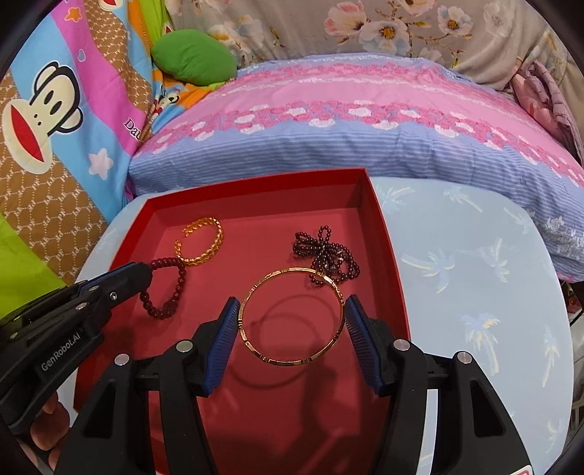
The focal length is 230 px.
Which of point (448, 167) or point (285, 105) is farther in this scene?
point (285, 105)

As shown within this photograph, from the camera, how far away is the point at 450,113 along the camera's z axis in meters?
0.29

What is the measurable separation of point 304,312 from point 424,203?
16.9cm

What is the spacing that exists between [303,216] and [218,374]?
0.17 metres

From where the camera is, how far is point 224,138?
0.31 m

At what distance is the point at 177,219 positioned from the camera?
24.1 cm

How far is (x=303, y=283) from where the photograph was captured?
18.0 centimetres

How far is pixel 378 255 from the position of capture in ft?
0.52

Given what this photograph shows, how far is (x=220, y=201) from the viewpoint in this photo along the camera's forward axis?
0.727 feet

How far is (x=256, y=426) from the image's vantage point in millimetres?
114

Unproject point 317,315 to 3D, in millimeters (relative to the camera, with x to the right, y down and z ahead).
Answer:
(18, 51, 161)

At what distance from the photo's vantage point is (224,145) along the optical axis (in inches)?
11.85

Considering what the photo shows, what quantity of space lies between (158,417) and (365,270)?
0.21 metres

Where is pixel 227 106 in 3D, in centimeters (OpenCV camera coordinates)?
(-14.2, -30.2, 41.1)

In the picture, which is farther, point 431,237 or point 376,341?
point 431,237

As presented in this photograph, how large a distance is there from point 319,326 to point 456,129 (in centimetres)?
35.5

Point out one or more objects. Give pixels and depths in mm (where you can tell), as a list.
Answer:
- red bead bracelet (165, 289)
- red tray (383, 234): 141 mm
- thin gold bangle (292, 316)
- dark bead strand (325, 252)

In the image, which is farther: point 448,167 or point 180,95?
point 180,95
